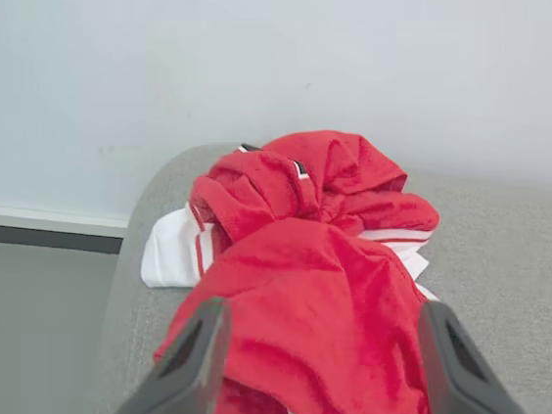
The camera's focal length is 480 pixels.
[request] how far away is the spot at (22, 289) from the camera in this shot
Answer in cm. Use a full sentence.
[reply] Seen from the camera, the spot at (22, 289) lies at a depth of 75.1 cm.
[request] What's the distance from my viewpoint to the spot at (49, 7)? Answer in cm. Use a full sentence.
[reply] The camera is separated from the spot at (49, 7) by 54.0 cm.
[request] Give the 3D distance separating the spot at (49, 7) and the spot at (455, 27). Answer in cm. Use a full sentence.
[reply] The distance separating the spot at (49, 7) and the spot at (455, 27) is roughly 41.4 cm.
[request] Tell me the distance from the camera to the spot at (455, 27). Answer in cm. Use a full sentence.
[reply] The range from the camera to the spot at (455, 27) is 51.8 cm.
[request] Is the spot at (371, 54) further back in the scene than the spot at (474, 172)?
[reply] No.
[request] Let me know the depth of the spot at (514, 49). Answer in cm. Use a full sentence.
[reply] From where the picture was taken, the spot at (514, 49) is about 52.4 cm away.
